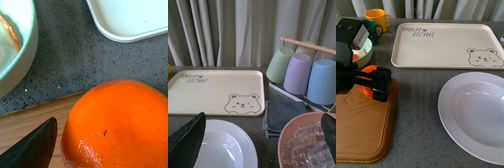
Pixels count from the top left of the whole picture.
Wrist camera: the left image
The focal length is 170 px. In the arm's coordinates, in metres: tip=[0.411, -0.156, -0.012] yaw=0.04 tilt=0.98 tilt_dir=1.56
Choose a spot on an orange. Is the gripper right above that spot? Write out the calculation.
Orange: at (123, 132)
Where the gripper would land: (123, 123)
Error right in the image ≈ -0.004 m
Error up in the image ≈ -0.010 m
Image right, in the arm's axes = (cos(yaw), sin(yaw)) = (cos(0.04), sin(0.04)) = (0.999, 0.040)
Image up, in the arm's axes = (-sin(yaw), cos(yaw)) = (-0.040, 0.999)
Move = error right × image right + error up × image up = -0.004 × (0.999, 0.040) + (-0.010) × (-0.040, 0.999) = (-0.004, -0.010) m
New position = tip + move = (0.411, -0.156) + (-0.004, -0.010) = (0.407, -0.166) m
Length of the move = √((-0.004)² + (-0.010)²) = 0.011 m
Lined up (within 0.02 m)? 0.011 < 0.02, so yes
